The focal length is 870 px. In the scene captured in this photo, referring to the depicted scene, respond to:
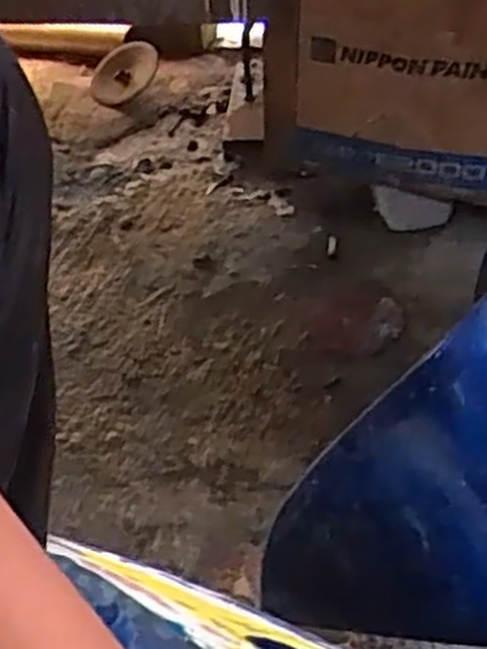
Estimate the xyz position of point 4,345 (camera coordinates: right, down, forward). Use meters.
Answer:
(-0.101, 0.009, 0.365)

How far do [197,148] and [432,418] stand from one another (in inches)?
33.58

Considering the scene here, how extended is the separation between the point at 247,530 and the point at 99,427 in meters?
0.186

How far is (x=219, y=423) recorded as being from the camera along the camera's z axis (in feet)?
2.683

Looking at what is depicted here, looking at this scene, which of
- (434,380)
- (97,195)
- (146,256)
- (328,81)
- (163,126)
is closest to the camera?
(434,380)

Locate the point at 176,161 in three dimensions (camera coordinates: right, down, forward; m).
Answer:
(-0.094, -0.232, 1.219)

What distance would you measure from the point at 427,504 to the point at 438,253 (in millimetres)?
566

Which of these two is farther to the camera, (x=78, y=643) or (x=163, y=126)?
(x=163, y=126)

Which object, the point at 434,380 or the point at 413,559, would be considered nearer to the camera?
the point at 434,380

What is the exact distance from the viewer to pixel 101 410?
84.8cm

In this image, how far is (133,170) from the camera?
1.208 meters

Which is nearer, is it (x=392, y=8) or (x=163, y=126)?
(x=392, y=8)

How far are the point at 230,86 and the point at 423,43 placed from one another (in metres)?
0.539

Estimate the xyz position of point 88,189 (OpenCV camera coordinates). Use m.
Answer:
(-0.214, -0.185, 1.180)

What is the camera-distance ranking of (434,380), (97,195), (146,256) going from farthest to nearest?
(97,195), (146,256), (434,380)

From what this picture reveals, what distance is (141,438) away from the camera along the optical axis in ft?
2.676

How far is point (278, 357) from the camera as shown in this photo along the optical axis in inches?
34.70

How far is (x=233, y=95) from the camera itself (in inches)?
51.10

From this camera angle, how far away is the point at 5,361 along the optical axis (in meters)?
0.370

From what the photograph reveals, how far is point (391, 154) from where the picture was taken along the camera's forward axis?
3.074 ft

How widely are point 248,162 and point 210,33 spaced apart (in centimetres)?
40.4

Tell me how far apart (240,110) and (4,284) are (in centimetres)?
96.4

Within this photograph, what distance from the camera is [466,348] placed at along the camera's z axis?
430mm
